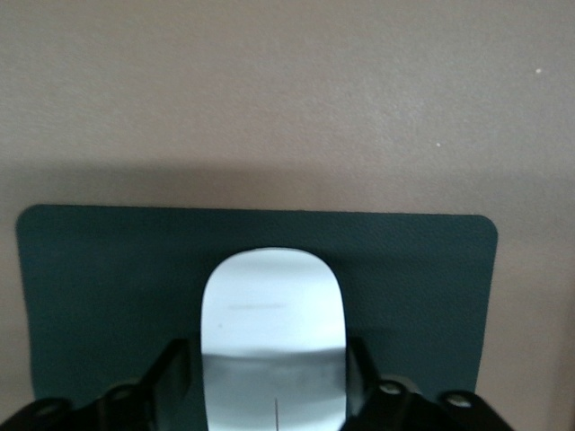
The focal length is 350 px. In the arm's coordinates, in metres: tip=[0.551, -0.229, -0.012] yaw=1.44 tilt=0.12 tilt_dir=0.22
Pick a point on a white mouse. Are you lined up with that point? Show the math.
White mouse: at (274, 323)
Spot straight below the gripper: (268, 350)
Offset right in the picture ≈ 0.004 m
Offset up in the picture ≈ 0.025 m
Picture right, in the arm's axes = (cos(yaw), sin(yaw)) = (cos(1.44), sin(1.44)) = (0.130, 0.991)
Picture up, in the arm's axes = (-sin(yaw), cos(yaw)) = (-0.991, 0.130)
Move = offset right × picture right + offset up × picture up = 0.004 × (0.130, 0.991) + 0.025 × (-0.991, 0.130) = (-0.024, 0.007) m
Goal = tip + move = (0.551, -0.229) + (-0.024, 0.007) = (0.527, -0.222) m
Distance to move = √((-0.024)² + 0.007²) = 0.025 m
Lined up (within 0.02 m)? 0.025 ≥ 0.02, so no
